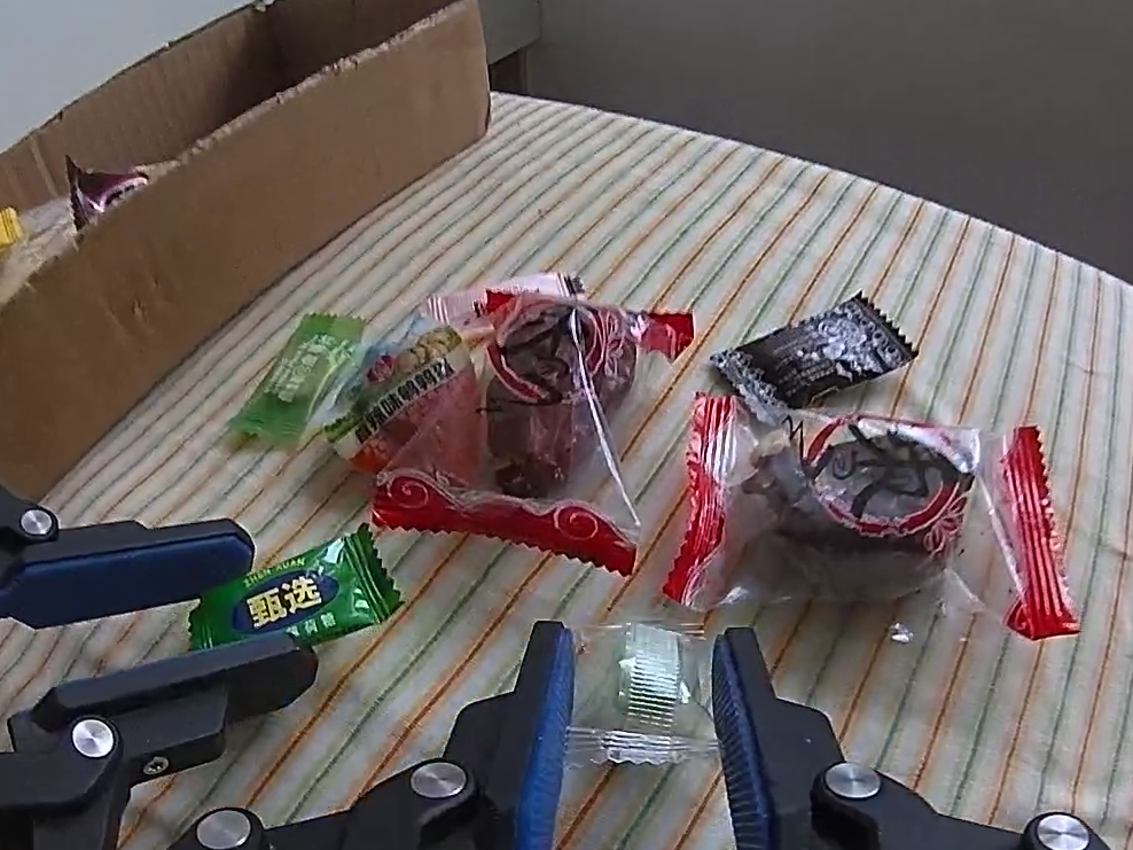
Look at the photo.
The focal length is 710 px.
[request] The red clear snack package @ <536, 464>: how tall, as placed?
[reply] 34 mm
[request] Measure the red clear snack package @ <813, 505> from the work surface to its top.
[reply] 27 mm
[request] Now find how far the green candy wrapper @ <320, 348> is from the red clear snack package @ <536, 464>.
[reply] 88 mm
